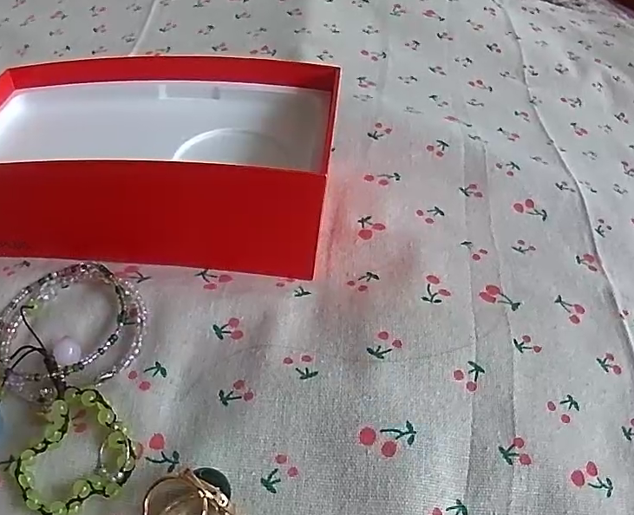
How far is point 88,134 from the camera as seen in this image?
24.6 centimetres

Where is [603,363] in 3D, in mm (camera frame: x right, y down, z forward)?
(126, 38, 208)

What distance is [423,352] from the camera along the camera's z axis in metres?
0.204

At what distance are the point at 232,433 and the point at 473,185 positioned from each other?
192 mm

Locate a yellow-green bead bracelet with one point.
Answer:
[72,459]

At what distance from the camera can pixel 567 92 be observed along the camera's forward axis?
0.401 metres

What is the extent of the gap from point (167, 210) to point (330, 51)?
0.232m

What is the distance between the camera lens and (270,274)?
0.766ft

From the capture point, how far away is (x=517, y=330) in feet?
0.710

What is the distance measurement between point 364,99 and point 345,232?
0.122 m

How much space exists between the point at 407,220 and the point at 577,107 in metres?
0.237

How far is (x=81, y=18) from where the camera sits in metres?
0.419

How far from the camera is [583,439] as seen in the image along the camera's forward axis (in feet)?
0.593

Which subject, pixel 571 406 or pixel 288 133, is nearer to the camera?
pixel 571 406

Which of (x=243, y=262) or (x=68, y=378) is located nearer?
(x=68, y=378)

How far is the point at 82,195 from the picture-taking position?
206 millimetres

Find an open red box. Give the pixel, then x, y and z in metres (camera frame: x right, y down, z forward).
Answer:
(138, 219), at (-0.073, -0.018, 0.215)

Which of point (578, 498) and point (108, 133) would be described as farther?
point (108, 133)

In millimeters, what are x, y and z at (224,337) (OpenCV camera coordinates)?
(-36, 31, 206)
